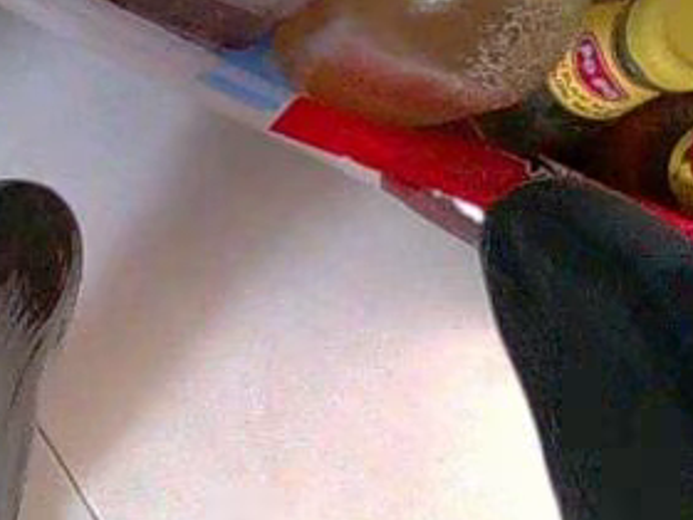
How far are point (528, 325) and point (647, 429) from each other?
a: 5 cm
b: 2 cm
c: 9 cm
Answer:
b
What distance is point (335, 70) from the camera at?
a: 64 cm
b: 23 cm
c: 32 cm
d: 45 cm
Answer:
c
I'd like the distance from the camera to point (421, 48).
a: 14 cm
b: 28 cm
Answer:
b
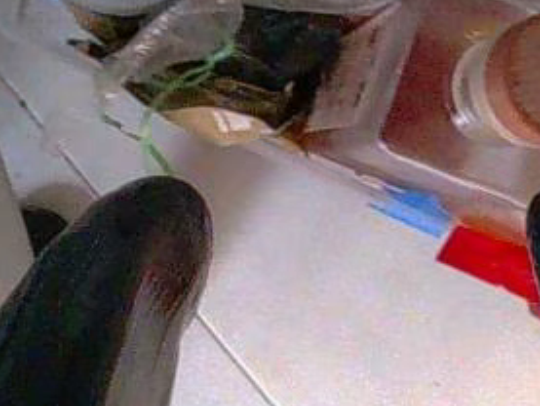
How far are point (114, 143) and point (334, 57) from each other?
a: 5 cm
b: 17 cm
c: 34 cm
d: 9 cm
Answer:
c
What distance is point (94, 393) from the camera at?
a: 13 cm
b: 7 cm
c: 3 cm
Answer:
b
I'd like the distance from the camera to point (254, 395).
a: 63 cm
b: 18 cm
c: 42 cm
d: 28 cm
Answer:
a
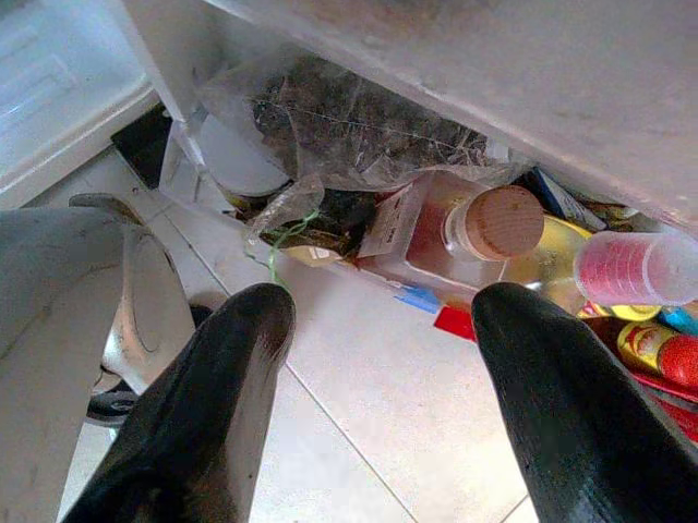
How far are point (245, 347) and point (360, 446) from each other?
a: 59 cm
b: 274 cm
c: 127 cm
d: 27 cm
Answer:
a
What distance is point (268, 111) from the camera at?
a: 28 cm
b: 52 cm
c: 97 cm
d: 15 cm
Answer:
a
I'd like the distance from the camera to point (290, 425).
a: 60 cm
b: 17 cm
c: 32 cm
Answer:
a
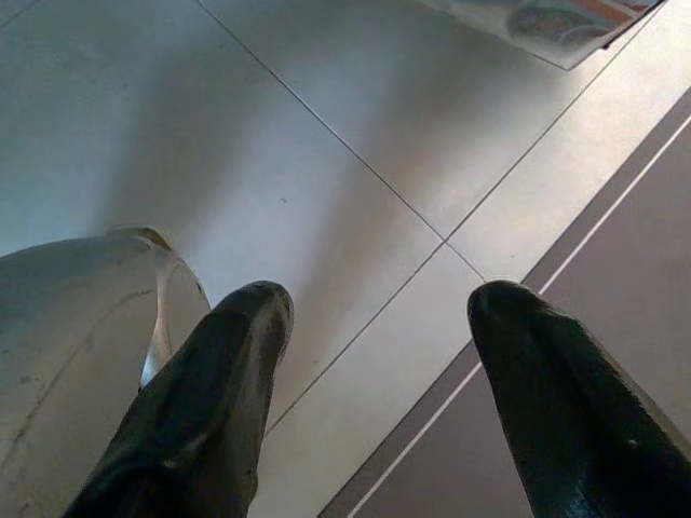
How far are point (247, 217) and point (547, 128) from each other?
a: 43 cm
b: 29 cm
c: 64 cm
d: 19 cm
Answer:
a
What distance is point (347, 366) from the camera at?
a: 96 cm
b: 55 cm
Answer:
b
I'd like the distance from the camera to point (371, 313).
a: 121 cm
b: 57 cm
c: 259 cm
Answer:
b
